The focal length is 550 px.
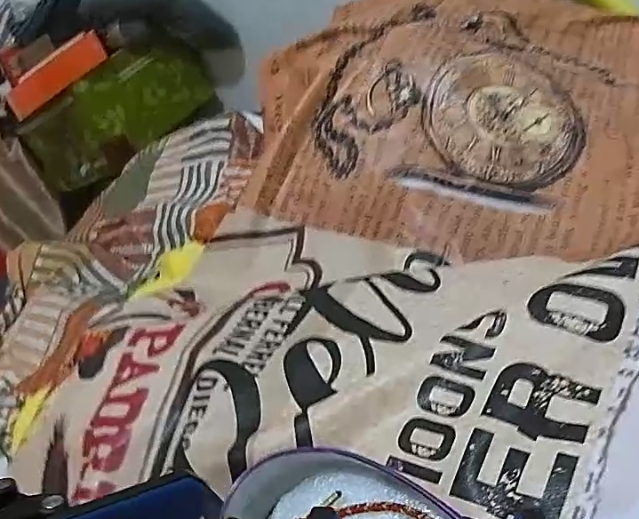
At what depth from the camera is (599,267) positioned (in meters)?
0.22

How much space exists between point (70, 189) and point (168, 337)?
1526mm

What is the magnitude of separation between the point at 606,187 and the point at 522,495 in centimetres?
28.4

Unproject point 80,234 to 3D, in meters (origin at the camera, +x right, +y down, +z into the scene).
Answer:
(-0.481, -0.072, 1.038)

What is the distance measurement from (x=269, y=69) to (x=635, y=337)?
0.43m

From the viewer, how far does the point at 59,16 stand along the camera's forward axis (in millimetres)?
1244

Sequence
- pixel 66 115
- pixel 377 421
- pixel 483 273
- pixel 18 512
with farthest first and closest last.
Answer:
pixel 66 115 > pixel 483 273 > pixel 377 421 > pixel 18 512

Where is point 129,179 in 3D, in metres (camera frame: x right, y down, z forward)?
(-0.381, -0.172, 1.055)

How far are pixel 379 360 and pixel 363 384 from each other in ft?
0.10

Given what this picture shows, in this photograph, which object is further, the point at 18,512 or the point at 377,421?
the point at 377,421

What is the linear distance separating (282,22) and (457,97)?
116.6cm

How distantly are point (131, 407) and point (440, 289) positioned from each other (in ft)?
0.58

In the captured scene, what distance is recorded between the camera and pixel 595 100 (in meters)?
0.42

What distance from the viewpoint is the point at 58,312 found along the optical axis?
74.8 cm

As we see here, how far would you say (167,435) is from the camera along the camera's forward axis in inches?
9.57

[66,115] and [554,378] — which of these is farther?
[66,115]

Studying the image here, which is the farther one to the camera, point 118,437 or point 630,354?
point 118,437

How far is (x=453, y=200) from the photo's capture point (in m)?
0.39

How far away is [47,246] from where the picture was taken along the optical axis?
35.12 inches

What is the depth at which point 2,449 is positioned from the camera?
59.3 cm

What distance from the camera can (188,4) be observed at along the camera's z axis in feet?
4.52

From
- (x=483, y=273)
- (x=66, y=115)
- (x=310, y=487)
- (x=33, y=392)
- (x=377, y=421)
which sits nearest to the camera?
(x=310, y=487)

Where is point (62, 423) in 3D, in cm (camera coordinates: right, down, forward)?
(-15.1, 8.4, 28.2)
